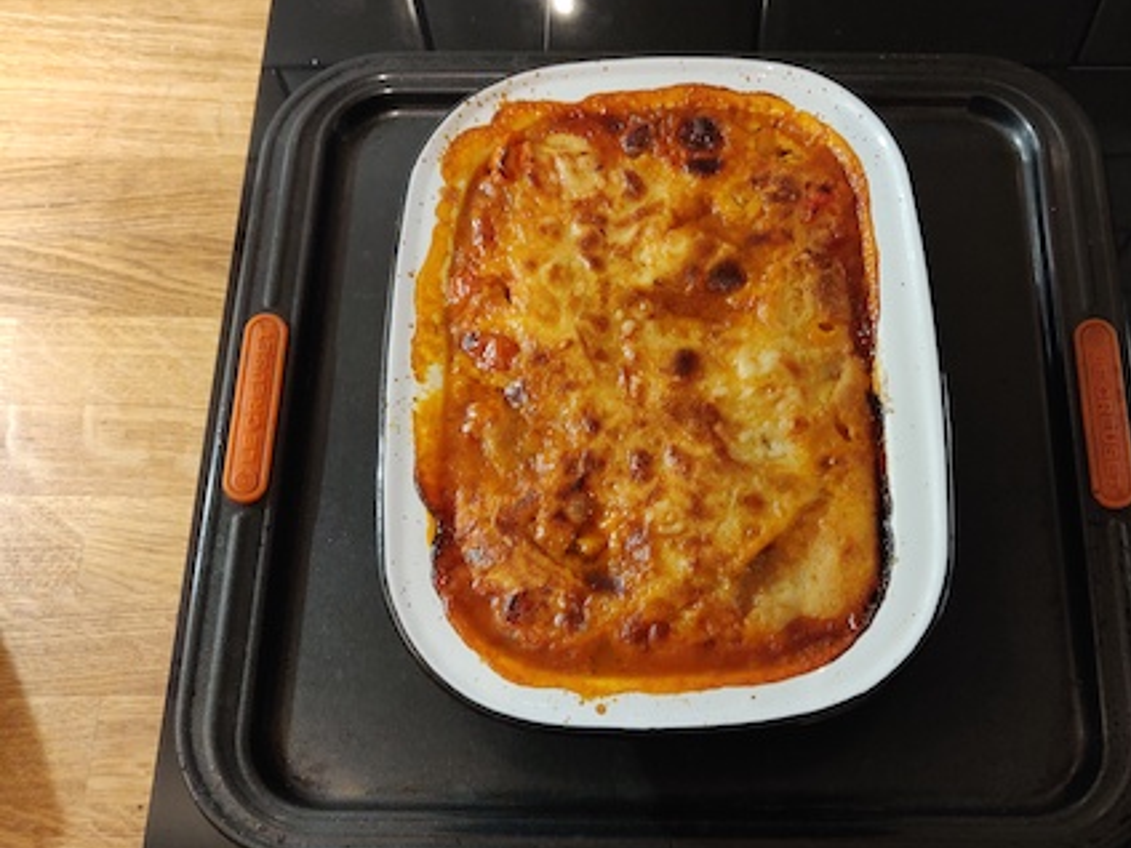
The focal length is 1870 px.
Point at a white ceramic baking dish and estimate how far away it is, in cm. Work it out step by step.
Location: (892, 377)
Edge pixels: (630, 729), (774, 62)
Size in pixels = sqrt((774 - 630)^2 + (729 - 62)^2) = 682 px
True size: about 27.6 cm
Distance from the camera = focal length * true size / size in pixels = 1870 * 27.6 / 682 = 75.7 cm
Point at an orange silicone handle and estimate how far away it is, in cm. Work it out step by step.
Location: (254, 409)
Edge pixels: (241, 502), (270, 313)
Size in pixels = sqrt((270 - 241)^2 + (502 - 313)^2) = 191 px
True size: about 8.3 cm
Distance from the camera = focal length * true size / size in pixels = 1870 * 8.3 / 191 = 81.3 cm
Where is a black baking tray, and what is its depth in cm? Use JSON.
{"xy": [801, 798], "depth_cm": 75.0}
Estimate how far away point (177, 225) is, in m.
0.87
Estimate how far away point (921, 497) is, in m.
0.76
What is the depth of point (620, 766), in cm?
75.6
